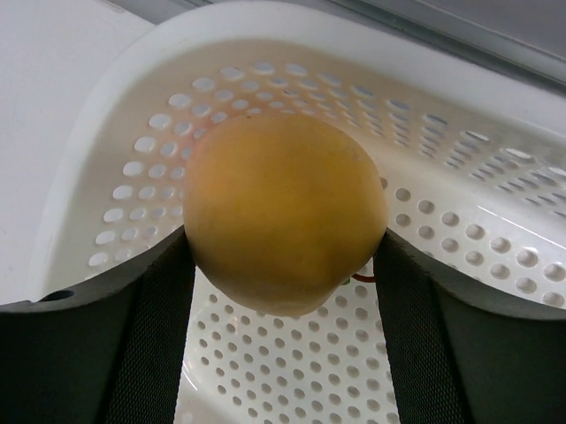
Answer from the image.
lens-to-orange fruit seen at (x=287, y=207) distance: 0.107 m.
lens-to-spot at (x=253, y=187) distance: 0.108 m.
lens-to-spot at (x=309, y=384) distance: 0.193 m.
lens-to-spot at (x=305, y=300) distance: 0.119 m.
lens-to-spot at (x=474, y=410) distance: 0.068 m.
lens-to-spot at (x=143, y=338) distance: 0.090 m.
the spot at (x=377, y=371) camera depth: 0.182 m.
camera depth of the spot at (x=359, y=291): 0.178 m.
